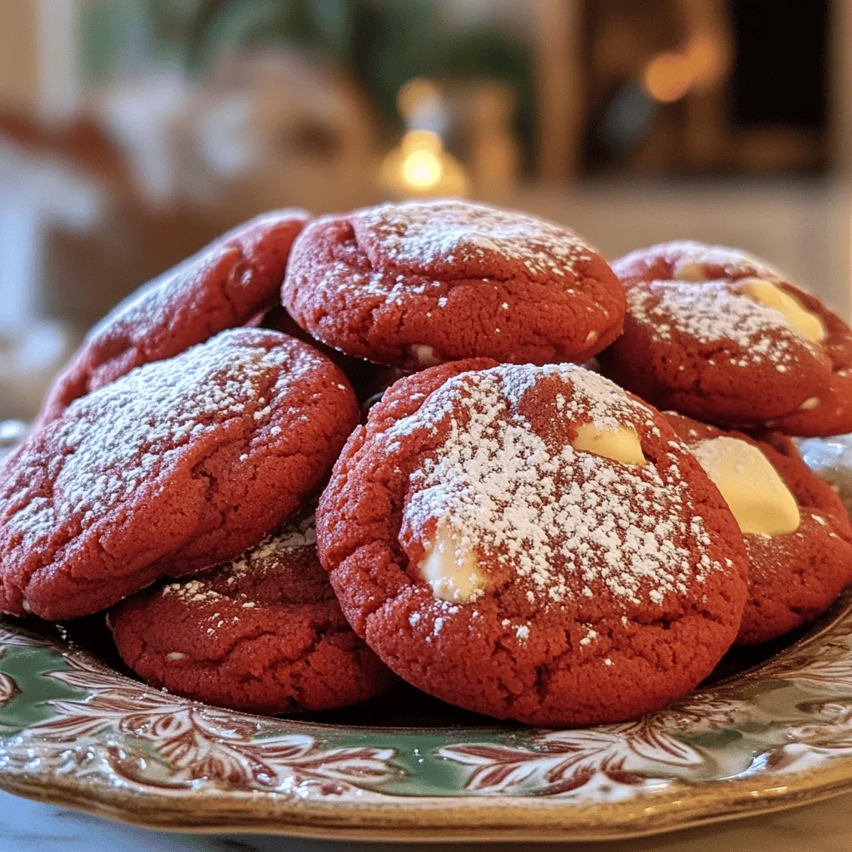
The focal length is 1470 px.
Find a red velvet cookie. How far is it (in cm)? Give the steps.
Location: (532, 543)
Endpoints: (338, 465), (736, 629)
Apparent size = √((736 − 338)² + (629 − 465)²) = 430 px
Actual size ≈ 7.2 cm
Depth = focal length × actual size / apparent size = 1470 × 7.2 / 430 = 24.6 cm
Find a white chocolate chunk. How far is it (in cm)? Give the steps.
Location: (749, 486)
Endpoints: (708, 440), (790, 532)
Apparent size = √((790 − 708)² + (532 − 440)²) = 123 px
Actual size ≈ 2.4 cm
Depth = focal length × actual size / apparent size = 1470 × 2.4 / 123 = 28.7 cm
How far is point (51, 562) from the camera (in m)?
0.260
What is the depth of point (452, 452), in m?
0.252
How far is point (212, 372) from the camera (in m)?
0.277
